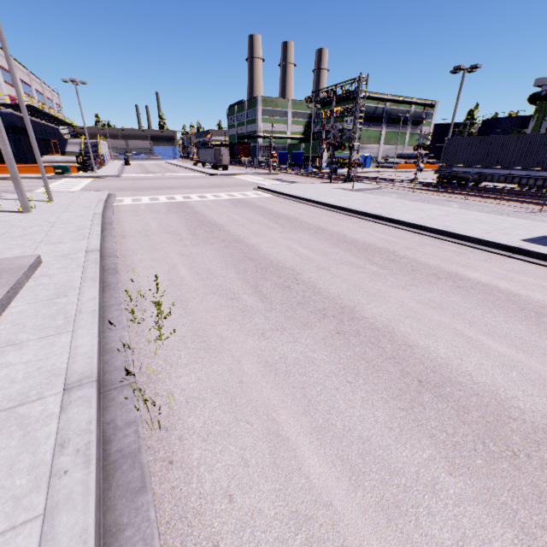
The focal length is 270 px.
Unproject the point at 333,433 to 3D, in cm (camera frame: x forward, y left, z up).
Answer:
(305, -67, -179)

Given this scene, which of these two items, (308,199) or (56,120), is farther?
(56,120)

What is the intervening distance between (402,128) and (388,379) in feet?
253

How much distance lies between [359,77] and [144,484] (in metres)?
29.8

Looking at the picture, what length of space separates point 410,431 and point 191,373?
2842 millimetres

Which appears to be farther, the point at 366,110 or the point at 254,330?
the point at 366,110

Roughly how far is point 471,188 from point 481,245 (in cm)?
1761

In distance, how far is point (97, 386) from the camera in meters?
3.29

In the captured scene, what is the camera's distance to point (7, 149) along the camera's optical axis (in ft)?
37.0

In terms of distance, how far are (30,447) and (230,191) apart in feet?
71.6

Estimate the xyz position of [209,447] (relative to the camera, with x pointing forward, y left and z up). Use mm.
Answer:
(2895, 674, -1841)

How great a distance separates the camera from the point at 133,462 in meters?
2.67

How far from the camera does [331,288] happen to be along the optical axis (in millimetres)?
6375

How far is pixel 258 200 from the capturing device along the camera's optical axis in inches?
718

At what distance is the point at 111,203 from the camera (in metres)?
15.9

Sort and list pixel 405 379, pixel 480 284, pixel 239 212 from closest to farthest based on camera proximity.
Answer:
pixel 405 379, pixel 480 284, pixel 239 212

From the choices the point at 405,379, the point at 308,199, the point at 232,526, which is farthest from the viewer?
the point at 308,199

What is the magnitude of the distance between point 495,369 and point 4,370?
22.0ft

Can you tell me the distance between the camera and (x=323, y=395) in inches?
139

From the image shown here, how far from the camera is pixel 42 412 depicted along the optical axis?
2.95 m

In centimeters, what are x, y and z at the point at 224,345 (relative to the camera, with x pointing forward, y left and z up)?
(443, 80, -117)

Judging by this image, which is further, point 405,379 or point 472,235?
point 472,235

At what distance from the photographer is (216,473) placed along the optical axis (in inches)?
105
